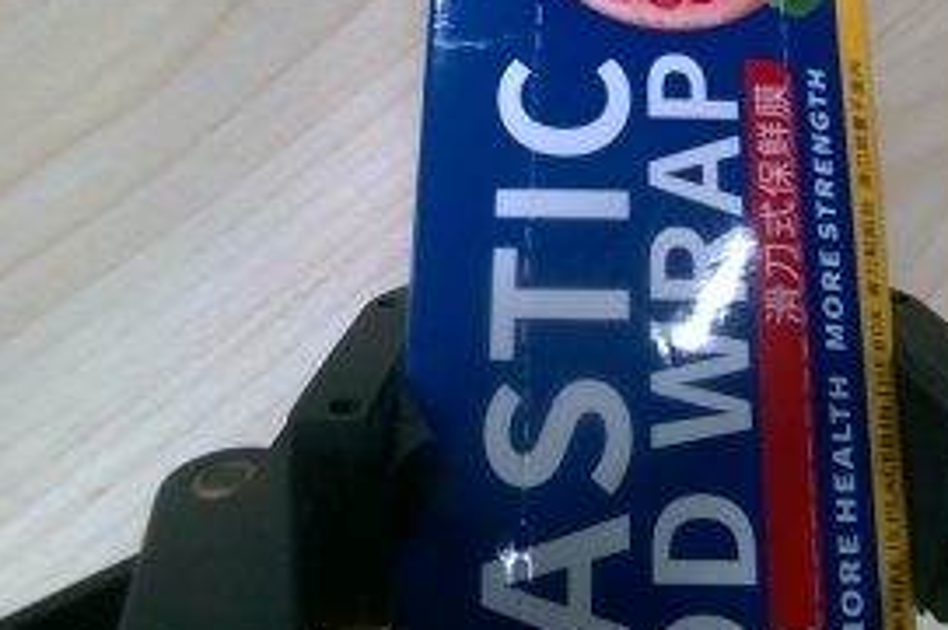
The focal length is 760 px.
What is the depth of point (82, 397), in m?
0.15
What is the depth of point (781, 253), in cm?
8.6
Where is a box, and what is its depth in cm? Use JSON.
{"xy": [652, 558], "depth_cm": 7.7}
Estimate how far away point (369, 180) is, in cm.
16.1
